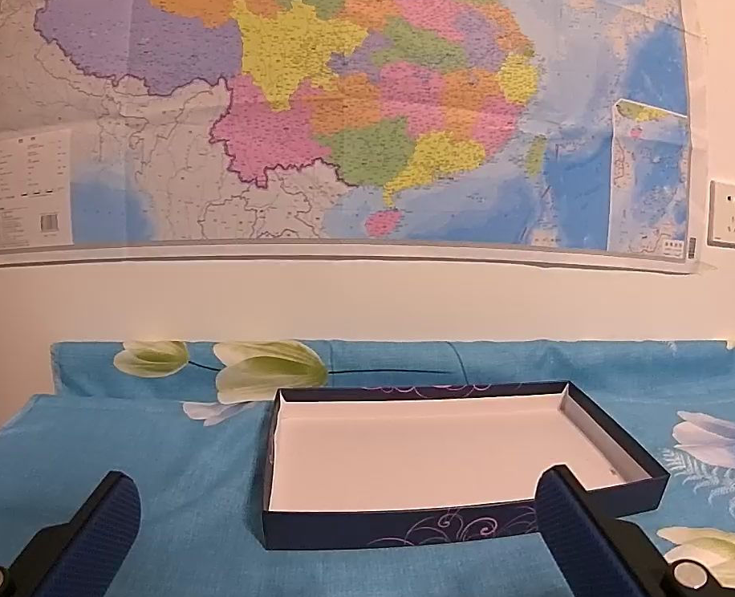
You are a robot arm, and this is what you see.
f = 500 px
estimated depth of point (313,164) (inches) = 19.8
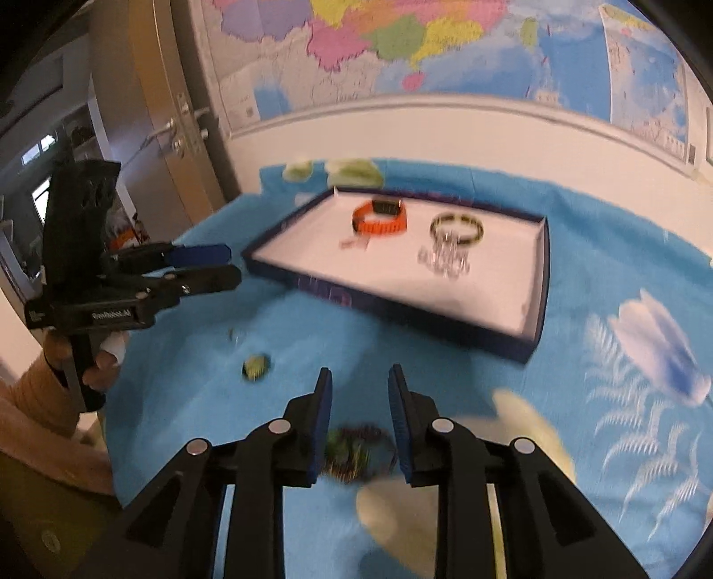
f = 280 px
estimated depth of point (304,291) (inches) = 10.0
